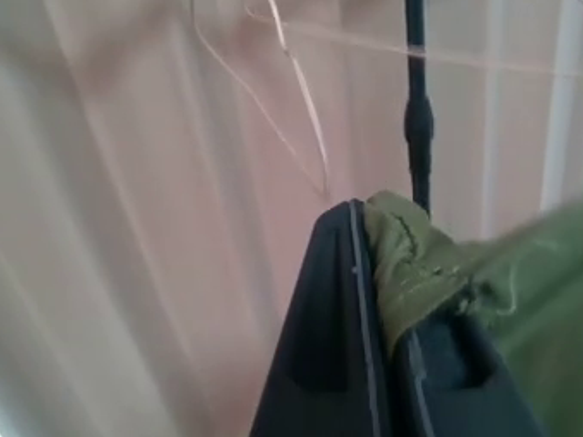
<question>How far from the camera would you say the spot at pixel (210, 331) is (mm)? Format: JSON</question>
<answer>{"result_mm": 891}</answer>
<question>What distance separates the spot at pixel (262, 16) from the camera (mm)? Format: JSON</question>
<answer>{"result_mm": 742}</answer>
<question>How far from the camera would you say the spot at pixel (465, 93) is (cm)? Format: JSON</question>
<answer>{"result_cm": 99.3}</answer>
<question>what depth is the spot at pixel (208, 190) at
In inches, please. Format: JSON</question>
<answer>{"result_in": 31.0}</answer>
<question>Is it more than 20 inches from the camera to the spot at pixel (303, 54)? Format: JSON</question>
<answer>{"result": true}</answer>
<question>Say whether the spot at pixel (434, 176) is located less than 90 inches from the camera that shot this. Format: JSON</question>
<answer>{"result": true}</answer>
